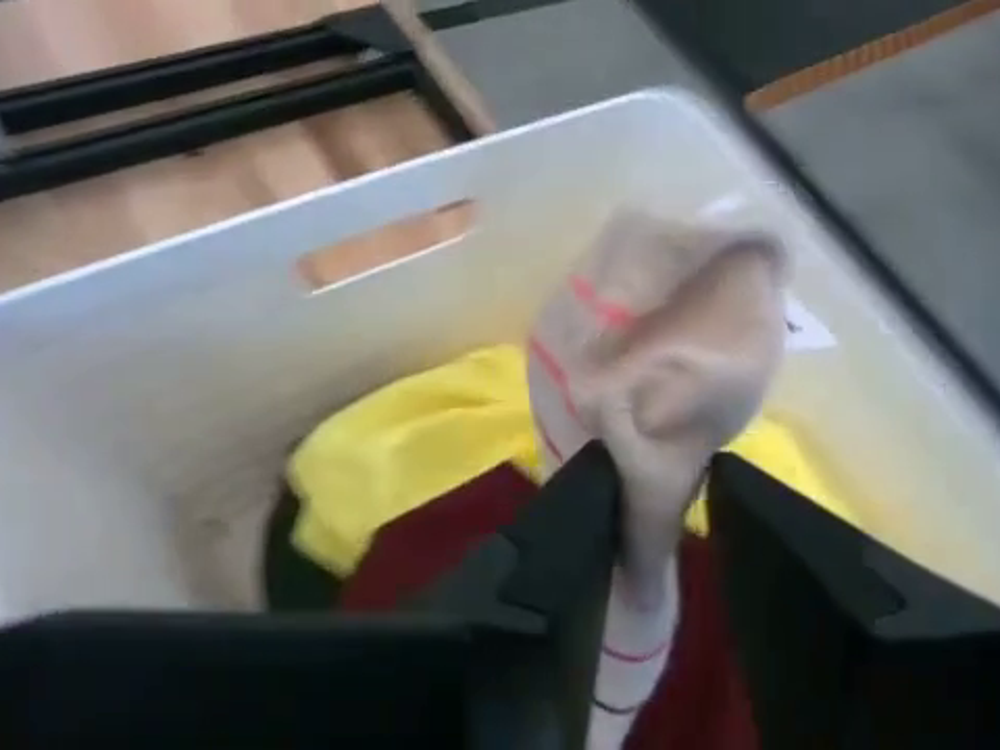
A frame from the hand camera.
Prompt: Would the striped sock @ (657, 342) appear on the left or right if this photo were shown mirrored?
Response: left

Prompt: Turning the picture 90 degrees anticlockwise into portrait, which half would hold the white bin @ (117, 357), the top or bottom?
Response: bottom

